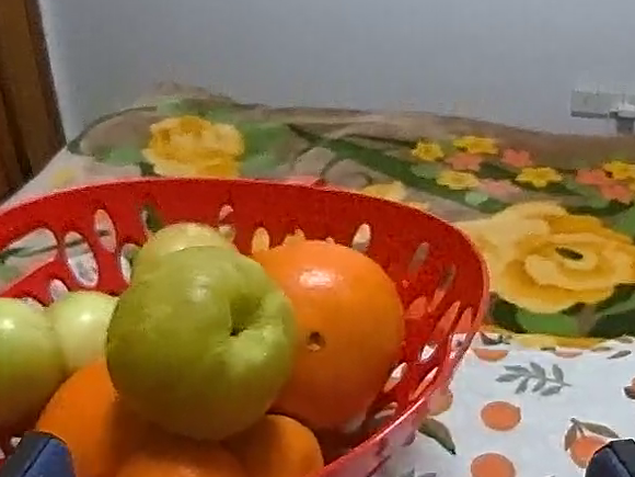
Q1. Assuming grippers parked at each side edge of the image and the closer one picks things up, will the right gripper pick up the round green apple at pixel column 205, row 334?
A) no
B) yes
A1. A) no

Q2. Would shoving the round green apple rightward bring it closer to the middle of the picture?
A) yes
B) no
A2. A) yes

